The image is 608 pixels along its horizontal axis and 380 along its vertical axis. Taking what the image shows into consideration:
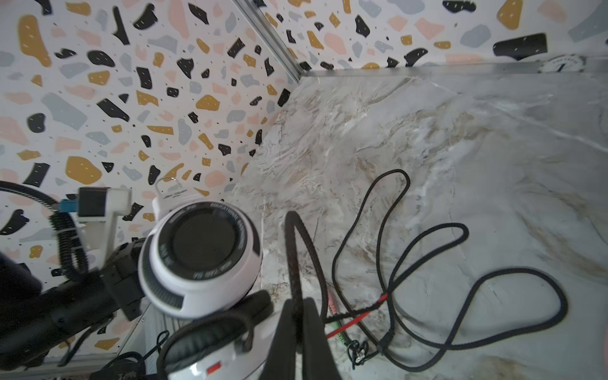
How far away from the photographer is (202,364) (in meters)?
0.159

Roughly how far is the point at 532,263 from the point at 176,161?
707 mm

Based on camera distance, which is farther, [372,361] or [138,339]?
[138,339]

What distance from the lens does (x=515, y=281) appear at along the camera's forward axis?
21.5 centimetres

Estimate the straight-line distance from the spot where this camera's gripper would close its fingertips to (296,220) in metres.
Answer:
0.050

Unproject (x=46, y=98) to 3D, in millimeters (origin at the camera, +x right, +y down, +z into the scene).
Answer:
(-511, -171, 430)

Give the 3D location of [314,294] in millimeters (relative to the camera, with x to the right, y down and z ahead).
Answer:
(24, 160, 340)

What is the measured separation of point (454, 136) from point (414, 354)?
272 millimetres

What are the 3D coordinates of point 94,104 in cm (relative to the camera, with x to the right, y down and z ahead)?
(-45.2, -17.3, 47.1)

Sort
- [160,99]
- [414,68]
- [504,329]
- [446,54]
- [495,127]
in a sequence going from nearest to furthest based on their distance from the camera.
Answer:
[504,329] → [495,127] → [446,54] → [414,68] → [160,99]

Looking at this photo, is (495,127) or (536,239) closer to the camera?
(536,239)

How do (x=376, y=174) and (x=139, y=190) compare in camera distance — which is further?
(x=139, y=190)

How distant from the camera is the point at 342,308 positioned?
12.06 inches

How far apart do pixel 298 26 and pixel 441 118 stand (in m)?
0.408

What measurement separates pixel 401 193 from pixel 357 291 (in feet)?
0.489

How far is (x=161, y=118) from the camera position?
54.5cm

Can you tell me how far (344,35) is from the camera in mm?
470

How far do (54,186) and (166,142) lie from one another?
240mm

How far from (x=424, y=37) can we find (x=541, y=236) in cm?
32.9

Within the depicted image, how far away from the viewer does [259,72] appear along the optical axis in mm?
642

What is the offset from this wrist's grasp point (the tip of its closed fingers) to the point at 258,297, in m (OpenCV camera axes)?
(-0.038, 0.047, 0.110)

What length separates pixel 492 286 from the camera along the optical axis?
0.223m

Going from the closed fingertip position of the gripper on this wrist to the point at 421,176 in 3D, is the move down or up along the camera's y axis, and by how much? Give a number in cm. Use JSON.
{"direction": "up", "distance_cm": 6.6}

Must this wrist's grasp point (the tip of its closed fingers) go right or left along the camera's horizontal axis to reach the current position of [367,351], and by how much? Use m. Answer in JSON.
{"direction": "right", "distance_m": 0.086}

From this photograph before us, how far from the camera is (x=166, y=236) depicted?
0.172 metres

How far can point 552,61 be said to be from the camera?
284 mm

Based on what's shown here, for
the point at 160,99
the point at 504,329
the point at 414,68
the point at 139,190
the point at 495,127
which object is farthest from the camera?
the point at 139,190
